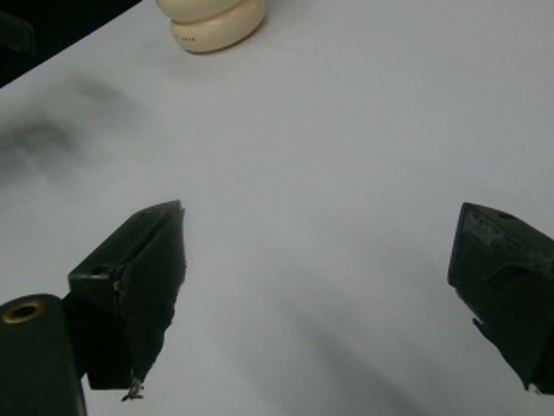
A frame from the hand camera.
**I need to know: is the holder at [212, 19] over 0.7 meters from the camera?**
No

**I need to know: is the point at [447, 236] over 0.076 meters from the camera?**
Yes

**I need to know: is the point at [51, 45] over 1 meter from the camera?**
No

**I need to know: is the point at [397, 352] over 0.08 meters from the camera?**
Yes

**I need to know: is the point at [269, 172] over 0.13 meters from the camera?**
Yes

**I need to know: is the point at [257, 340] over 0.4 meters from the camera?**
No

**Which sits closer to the camera, the point at [243, 66] or the point at [283, 163], in this frame?**
The closer one is the point at [283, 163].

